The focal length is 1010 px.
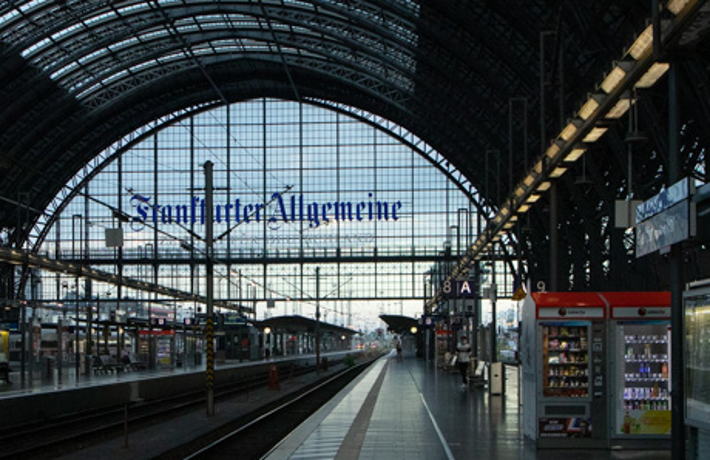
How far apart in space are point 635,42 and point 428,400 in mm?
19115

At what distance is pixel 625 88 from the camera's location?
17.0 m

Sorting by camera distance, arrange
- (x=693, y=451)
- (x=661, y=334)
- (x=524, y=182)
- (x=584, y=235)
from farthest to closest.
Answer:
(x=584, y=235) → (x=524, y=182) → (x=661, y=334) → (x=693, y=451)

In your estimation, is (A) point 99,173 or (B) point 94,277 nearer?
(B) point 94,277

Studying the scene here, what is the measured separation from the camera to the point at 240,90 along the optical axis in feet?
255

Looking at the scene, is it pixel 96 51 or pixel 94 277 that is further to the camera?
pixel 96 51

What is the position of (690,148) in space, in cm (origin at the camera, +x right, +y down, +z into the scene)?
(1120, -268, 3597)

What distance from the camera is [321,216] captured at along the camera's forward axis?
259ft

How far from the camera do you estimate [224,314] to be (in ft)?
253

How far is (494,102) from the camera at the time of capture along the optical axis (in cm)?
5206

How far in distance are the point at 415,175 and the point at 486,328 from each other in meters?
35.8

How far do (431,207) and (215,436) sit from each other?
5586 centimetres

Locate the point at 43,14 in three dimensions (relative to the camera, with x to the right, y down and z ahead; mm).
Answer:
(-16810, -11673, 53869)

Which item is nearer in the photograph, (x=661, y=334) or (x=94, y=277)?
(x=661, y=334)

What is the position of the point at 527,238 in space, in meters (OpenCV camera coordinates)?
(10.02, 0.56, 61.44)

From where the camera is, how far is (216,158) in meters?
78.6

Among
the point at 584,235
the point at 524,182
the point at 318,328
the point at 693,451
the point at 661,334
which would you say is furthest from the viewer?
the point at 318,328

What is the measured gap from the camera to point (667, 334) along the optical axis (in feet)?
60.2

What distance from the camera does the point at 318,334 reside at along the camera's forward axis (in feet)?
241

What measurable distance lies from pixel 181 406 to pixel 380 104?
4283 cm

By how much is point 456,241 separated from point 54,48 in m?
35.8

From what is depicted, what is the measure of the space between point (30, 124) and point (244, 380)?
22927mm

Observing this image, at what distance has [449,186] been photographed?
261 ft
